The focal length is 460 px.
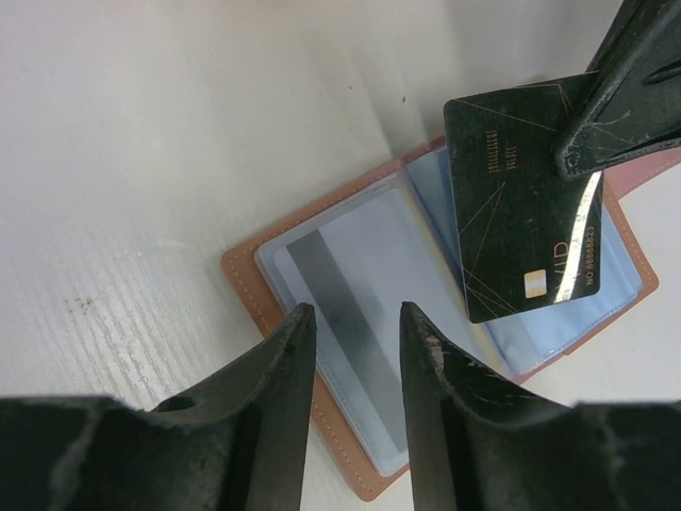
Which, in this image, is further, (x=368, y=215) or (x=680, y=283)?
(x=680, y=283)

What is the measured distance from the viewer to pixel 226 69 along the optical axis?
0.164 metres

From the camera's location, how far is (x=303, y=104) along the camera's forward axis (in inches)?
6.68

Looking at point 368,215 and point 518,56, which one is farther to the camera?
point 518,56

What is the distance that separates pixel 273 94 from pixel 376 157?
4.4 centimetres

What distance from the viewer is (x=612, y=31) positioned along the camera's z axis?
0.449 ft

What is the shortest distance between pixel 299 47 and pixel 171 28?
0.044 metres

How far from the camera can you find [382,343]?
166mm

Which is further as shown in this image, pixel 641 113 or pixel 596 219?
pixel 596 219

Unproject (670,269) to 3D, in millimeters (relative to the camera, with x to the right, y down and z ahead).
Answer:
(155, 7, 207)

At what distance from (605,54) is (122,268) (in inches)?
6.60

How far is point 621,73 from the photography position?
0.424 ft

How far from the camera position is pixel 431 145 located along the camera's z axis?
17.9 centimetres

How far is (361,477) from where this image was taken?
0.169 meters

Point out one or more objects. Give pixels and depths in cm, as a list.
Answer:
- dark credit card (516, 234): 16.2 cm
- card holder (383, 240): 16.6 cm

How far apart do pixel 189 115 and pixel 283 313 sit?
75mm

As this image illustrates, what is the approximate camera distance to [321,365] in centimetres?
16.2

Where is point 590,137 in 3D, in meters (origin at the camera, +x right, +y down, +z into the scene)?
(0.079, -0.037, 0.141)
